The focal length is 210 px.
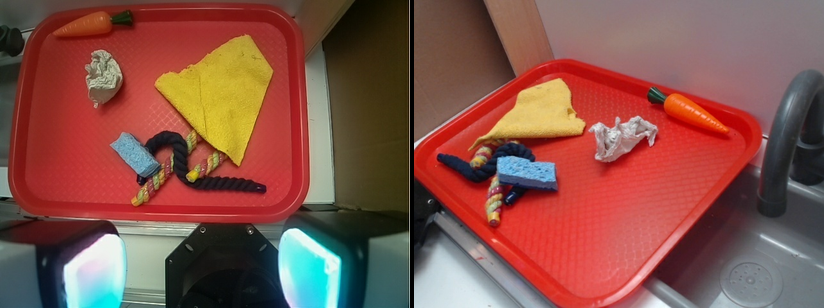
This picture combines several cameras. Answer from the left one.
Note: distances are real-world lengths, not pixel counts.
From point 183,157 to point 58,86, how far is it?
0.724 ft

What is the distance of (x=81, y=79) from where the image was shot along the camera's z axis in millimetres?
302

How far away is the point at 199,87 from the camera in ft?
0.940

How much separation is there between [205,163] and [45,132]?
0.238 metres

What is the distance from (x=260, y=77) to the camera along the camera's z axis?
0.282 metres

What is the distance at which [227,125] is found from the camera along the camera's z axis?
0.269 m

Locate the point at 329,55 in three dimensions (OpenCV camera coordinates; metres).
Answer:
(0.191, -0.144, 0.284)

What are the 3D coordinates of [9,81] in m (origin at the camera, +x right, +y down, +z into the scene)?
(-0.298, -0.122, 0.309)

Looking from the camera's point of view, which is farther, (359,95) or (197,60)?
(197,60)

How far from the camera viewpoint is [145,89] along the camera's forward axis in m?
0.297

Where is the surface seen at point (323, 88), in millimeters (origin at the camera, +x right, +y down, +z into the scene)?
(183, -98, 292)

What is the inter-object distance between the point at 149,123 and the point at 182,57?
106mm

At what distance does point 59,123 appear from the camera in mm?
298

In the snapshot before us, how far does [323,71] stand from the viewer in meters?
0.293

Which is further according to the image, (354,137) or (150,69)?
(150,69)

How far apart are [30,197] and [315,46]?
0.442 meters

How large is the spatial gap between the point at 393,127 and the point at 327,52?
0.160 meters

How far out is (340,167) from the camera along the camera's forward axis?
0.273 metres

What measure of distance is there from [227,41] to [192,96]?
0.102 m

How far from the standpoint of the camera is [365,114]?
0.731 feet
